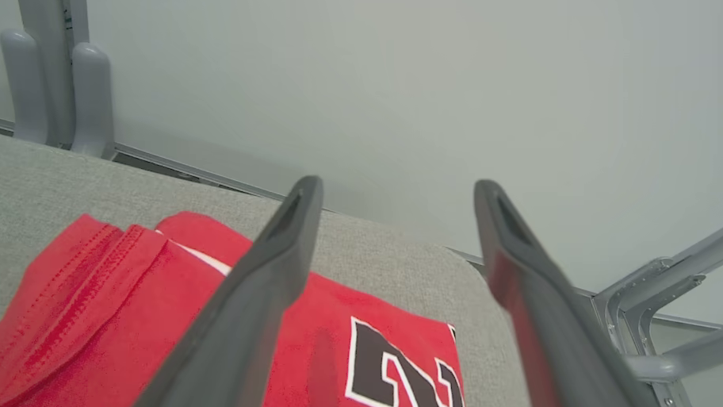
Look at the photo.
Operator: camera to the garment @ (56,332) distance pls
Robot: Approximately 16.3cm
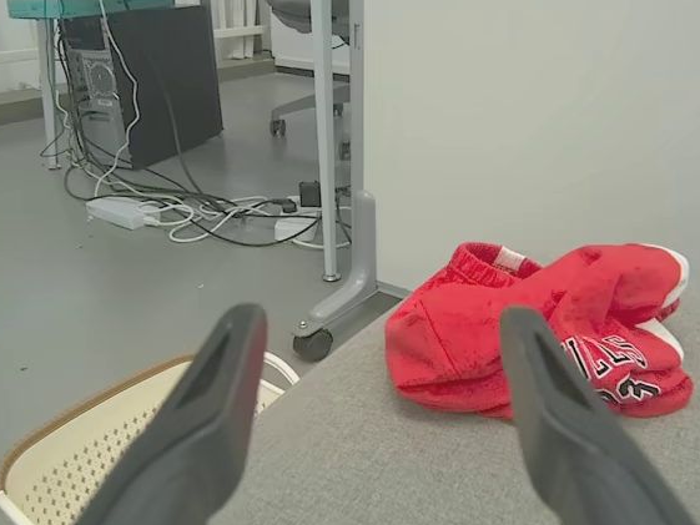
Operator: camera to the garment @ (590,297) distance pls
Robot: Approximately 31.4cm
